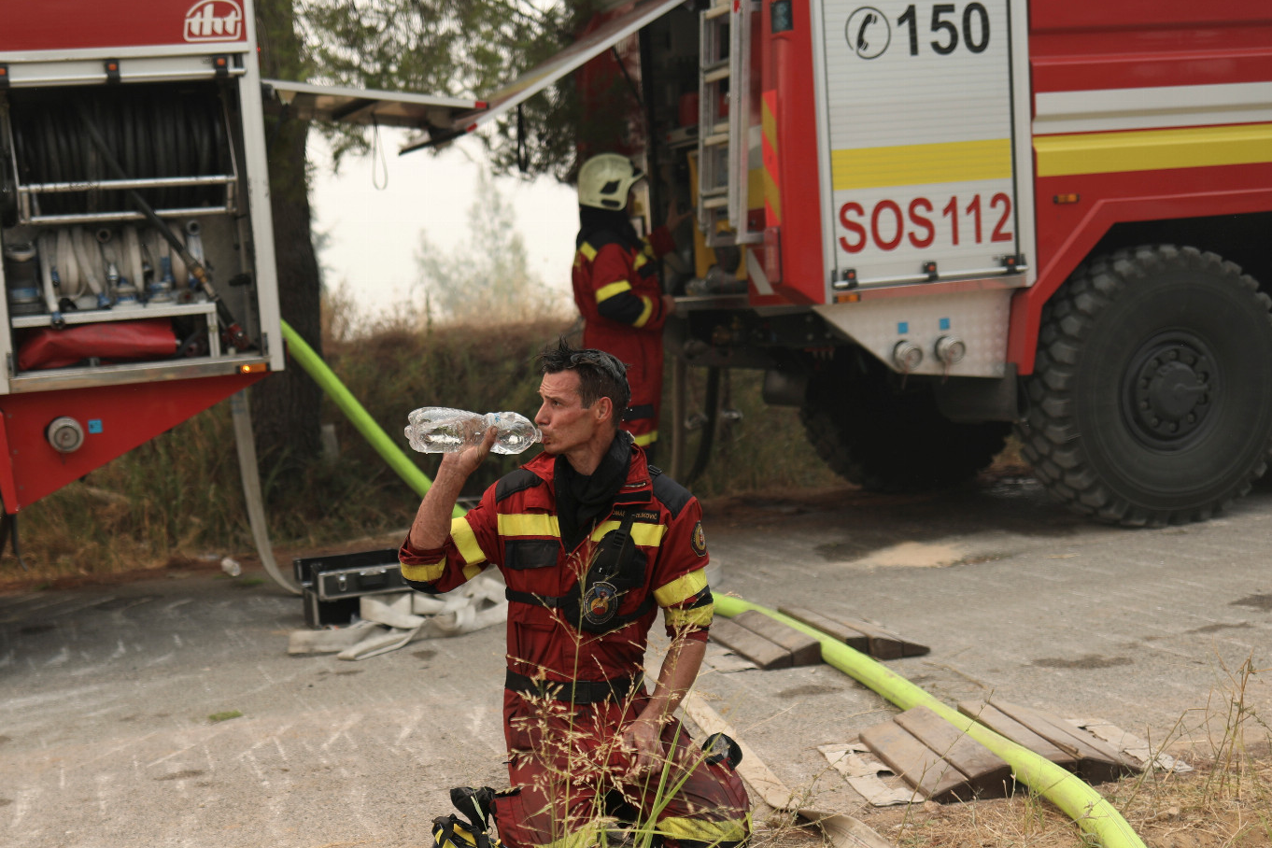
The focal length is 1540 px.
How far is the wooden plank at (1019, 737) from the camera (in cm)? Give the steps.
Edges: (963, 702), (1074, 767)
Physical span ~ 37.1 cm
Span in pixels = sqrt((1074 - 963)**2 + (767 - 702)**2) = 129 px
Distance = focal length * physical span / span in pixels = 1540 * 37.1 / 129 = 442.9 cm
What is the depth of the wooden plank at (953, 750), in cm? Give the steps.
Edges: (912, 708), (1007, 794)
Physical span ~ 34.9 cm
Span in pixels = sqrt((1007 - 912)**2 + (794 - 708)**2) = 128 px
Distance = focal length * physical span / span in pixels = 1540 * 34.9 / 128 = 419.9 cm
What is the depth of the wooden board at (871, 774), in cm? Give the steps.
Edges: (819, 747), (923, 800)
Physical span ~ 33.3 cm
Span in pixels = sqrt((923 - 819)**2 + (800 - 747)**2) = 117 px
Distance = focal length * physical span / span in pixels = 1540 * 33.3 / 117 = 438.3 cm
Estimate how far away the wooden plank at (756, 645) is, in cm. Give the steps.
Edges: (710, 624), (791, 666)
Physical span ~ 34.7 cm
Span in pixels = sqrt((791 - 710)**2 + (666 - 624)**2) = 91 px
Distance = focal length * physical span / span in pixels = 1540 * 34.7 / 91 = 587.2 cm
